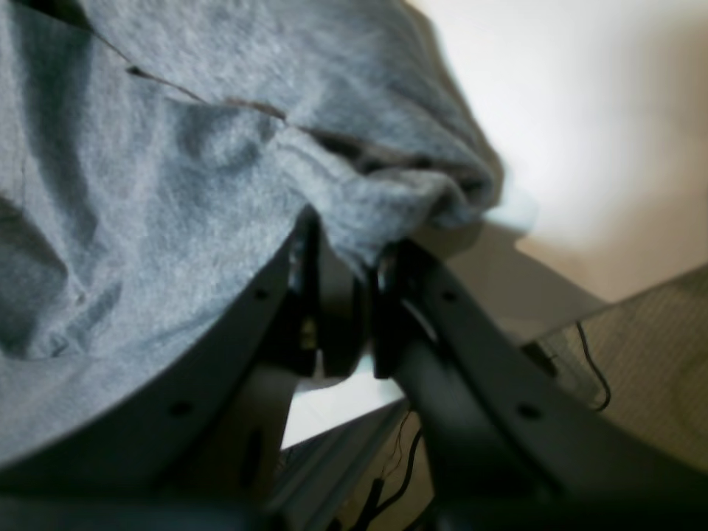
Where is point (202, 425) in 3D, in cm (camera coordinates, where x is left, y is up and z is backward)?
(2.1, -2.2, -5.5)

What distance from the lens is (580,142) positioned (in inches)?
3.80

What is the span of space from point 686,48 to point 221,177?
128 millimetres

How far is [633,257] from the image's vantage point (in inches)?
3.83

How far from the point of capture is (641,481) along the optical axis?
0.047 m

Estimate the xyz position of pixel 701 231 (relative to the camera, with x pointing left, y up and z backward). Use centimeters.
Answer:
(-7.8, 0.8, -9.0)

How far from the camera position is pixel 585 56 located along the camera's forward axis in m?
0.091

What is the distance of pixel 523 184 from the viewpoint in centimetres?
10.5

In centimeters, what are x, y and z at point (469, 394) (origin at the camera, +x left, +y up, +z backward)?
(-1.8, -2.0, -6.2)

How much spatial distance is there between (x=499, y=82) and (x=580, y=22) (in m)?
0.020

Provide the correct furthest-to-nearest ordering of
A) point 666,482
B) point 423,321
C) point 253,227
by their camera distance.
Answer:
1. point 253,227
2. point 423,321
3. point 666,482

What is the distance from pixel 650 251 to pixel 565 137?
3.4 centimetres

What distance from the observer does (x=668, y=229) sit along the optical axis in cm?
9.3

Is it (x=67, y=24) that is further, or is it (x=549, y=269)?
(x=67, y=24)

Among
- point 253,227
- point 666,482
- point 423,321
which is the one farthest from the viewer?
point 253,227

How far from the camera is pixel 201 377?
0.207ft

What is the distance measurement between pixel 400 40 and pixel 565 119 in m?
0.045

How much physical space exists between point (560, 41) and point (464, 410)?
8.5cm

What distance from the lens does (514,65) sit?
3.88 inches

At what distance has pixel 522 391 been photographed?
6.1 cm

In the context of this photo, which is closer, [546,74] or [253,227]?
[546,74]

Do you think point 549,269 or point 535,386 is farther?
point 549,269

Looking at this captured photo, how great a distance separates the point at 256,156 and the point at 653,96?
106mm
